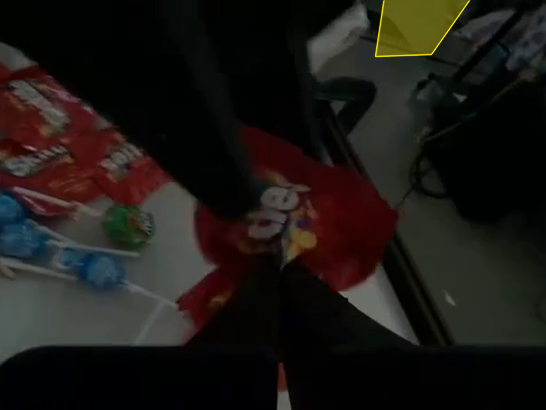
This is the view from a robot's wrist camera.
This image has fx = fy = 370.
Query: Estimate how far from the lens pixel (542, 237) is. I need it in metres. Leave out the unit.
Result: 2.36
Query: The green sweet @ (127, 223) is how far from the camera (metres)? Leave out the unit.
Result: 0.23
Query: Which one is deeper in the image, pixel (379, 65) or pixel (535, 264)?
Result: pixel (379, 65)
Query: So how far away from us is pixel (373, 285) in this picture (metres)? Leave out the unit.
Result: 0.32
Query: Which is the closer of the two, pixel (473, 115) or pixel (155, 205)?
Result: pixel (155, 205)
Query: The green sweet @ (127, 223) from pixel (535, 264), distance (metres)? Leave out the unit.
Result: 2.48
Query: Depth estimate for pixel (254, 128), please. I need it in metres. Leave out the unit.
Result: 0.13
